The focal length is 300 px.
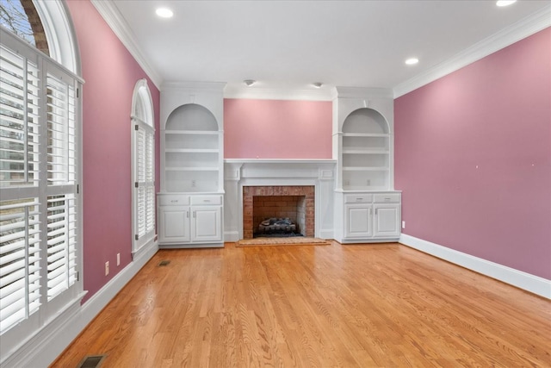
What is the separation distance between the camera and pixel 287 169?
552 centimetres

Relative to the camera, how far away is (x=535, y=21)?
119 inches

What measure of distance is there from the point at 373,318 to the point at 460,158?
2.70 meters

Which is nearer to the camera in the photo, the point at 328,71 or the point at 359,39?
the point at 359,39

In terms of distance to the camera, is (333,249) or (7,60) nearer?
(7,60)

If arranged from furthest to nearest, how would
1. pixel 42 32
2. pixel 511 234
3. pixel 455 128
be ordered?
1. pixel 455 128
2. pixel 511 234
3. pixel 42 32

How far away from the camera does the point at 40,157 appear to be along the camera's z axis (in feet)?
5.86

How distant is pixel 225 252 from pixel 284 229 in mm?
1606

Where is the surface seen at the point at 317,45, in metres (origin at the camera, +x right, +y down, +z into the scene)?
(0.51, -1.69, 3.64)

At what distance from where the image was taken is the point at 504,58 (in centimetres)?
339

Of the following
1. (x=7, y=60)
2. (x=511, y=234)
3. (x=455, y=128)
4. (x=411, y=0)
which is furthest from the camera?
(x=455, y=128)

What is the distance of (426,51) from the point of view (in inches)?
152

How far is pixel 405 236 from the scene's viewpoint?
5.23m

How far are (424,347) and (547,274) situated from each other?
1879 millimetres

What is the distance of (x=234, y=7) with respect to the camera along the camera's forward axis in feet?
9.20

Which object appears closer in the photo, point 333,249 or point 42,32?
point 42,32

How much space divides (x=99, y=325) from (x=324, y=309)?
185 centimetres

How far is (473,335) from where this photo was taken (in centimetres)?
221

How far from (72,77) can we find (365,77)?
4108mm

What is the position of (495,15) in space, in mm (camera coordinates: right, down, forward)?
(2201, -1688, 2988)

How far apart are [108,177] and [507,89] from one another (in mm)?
4339

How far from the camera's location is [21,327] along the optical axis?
5.26 ft

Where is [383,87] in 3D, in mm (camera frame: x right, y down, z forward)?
(1970, -1758, 5445)
